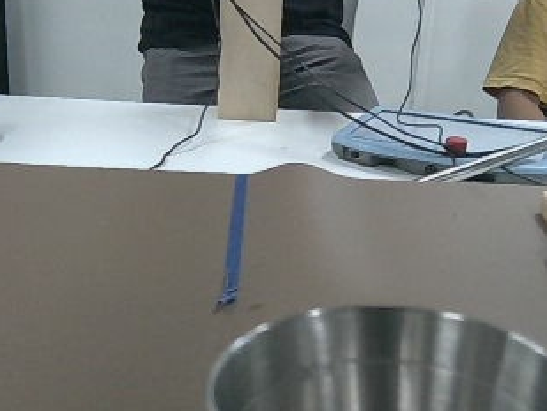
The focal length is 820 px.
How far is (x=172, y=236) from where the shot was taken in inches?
22.43

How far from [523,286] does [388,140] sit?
60.7 cm

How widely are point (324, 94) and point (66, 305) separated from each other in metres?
1.062

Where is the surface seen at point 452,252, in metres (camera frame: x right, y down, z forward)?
(0.123, 0.032, 0.563)

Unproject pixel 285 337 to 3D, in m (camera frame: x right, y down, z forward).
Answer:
(0.004, 0.041, 0.255)

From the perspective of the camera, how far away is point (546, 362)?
0.232 m

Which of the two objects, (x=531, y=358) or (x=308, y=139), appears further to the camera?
(x=308, y=139)

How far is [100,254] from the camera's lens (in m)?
0.536

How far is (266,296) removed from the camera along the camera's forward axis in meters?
0.487

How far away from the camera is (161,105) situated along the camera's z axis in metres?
1.354

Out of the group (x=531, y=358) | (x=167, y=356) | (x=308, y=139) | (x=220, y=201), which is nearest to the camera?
(x=531, y=358)

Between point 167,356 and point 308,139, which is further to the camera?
point 308,139

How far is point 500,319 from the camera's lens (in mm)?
471

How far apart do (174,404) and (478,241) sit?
0.287m

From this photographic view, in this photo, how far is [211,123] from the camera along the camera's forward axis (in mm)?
1271

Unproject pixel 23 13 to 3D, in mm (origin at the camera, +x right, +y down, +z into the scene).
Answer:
(-722, -557, 2421)

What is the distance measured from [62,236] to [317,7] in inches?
44.31

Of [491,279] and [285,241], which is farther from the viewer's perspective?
[285,241]

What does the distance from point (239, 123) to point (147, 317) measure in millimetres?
841

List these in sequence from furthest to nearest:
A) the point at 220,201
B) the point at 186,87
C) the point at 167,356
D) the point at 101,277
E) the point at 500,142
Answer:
the point at 186,87
the point at 500,142
the point at 220,201
the point at 101,277
the point at 167,356

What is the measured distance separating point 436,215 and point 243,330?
0.782 ft

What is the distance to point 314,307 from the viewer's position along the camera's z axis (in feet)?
1.564

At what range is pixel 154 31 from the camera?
5.273 ft
